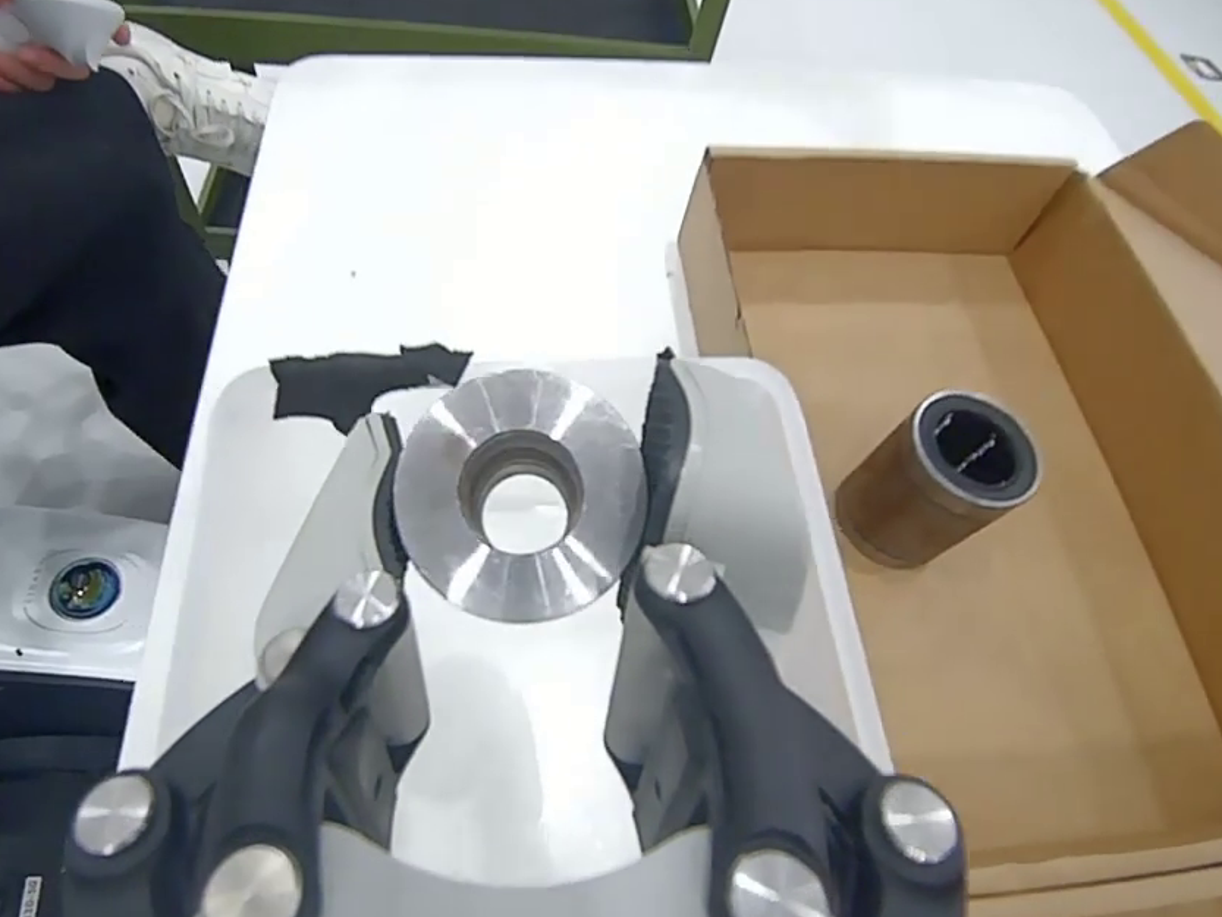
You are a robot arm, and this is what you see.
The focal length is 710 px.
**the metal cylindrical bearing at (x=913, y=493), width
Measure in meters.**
0.048 meters

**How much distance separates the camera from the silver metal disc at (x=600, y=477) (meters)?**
0.113 meters

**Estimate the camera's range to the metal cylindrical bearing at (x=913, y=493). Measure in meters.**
0.268 meters

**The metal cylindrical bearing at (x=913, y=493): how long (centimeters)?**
8.2 centimeters

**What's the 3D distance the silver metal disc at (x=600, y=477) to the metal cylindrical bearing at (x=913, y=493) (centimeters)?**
20.5 centimeters

